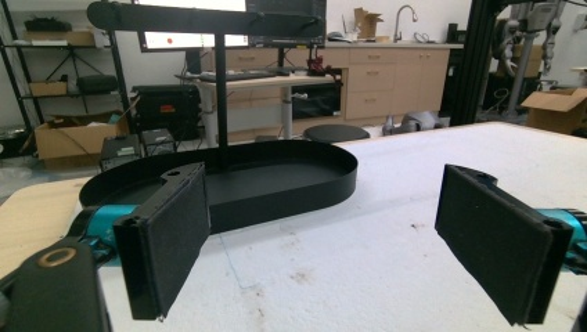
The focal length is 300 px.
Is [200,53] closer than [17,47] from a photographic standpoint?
Yes

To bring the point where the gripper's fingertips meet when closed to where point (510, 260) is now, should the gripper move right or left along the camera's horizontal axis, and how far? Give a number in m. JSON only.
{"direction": "right", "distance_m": 0.042}

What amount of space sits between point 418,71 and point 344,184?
340.1cm

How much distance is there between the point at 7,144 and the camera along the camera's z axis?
245.1 centimetres

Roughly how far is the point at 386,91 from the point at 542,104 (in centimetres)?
173.6

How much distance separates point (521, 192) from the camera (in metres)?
0.352

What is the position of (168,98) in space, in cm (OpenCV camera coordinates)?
(-111.9, -60.0, 267.1)

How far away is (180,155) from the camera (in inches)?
15.39

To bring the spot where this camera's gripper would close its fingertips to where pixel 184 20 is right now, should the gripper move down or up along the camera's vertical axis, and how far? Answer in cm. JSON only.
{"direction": "up", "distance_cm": 16.3}

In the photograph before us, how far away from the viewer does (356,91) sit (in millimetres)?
3124

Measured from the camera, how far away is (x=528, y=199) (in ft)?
1.099

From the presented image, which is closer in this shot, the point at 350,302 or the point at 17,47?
the point at 350,302

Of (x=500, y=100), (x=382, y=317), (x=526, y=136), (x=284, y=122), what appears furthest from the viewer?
(x=500, y=100)

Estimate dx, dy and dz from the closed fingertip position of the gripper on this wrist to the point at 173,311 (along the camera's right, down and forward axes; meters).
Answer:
(-0.088, 0.088, 0.082)

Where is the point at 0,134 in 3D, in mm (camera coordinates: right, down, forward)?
(-2400, -256, 2447)

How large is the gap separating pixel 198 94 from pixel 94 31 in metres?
0.969

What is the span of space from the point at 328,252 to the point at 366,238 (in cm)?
4.1

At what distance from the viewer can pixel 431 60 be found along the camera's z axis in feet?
10.763

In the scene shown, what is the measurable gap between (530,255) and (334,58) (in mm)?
3079

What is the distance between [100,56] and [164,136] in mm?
1694

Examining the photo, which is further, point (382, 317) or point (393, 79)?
point (393, 79)

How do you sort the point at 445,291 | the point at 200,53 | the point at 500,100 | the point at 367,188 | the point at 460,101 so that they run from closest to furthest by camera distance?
1. the point at 445,291
2. the point at 367,188
3. the point at 460,101
4. the point at 200,53
5. the point at 500,100

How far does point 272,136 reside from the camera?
8.221 feet

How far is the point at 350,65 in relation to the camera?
3010 millimetres

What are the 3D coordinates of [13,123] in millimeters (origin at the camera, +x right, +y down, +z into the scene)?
(-2449, -370, 2604)

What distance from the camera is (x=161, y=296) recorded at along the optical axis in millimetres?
69

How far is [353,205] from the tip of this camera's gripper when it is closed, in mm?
222
